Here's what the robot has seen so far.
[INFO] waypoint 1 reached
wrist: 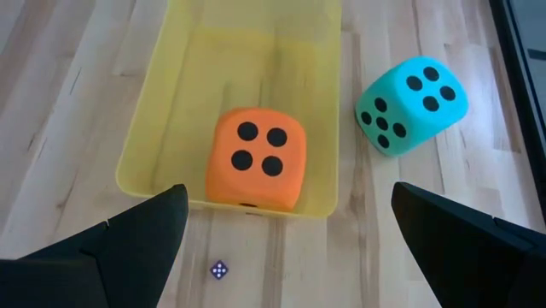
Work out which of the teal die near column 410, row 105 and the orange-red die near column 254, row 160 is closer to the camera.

the orange-red die

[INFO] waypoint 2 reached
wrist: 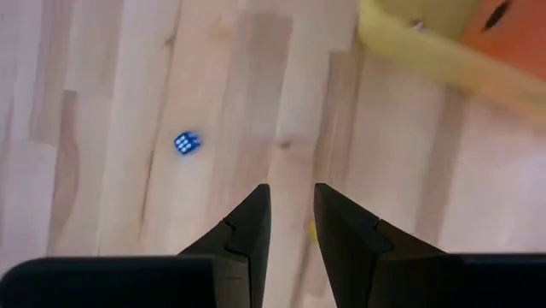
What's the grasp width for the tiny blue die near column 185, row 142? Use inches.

0.8 inches

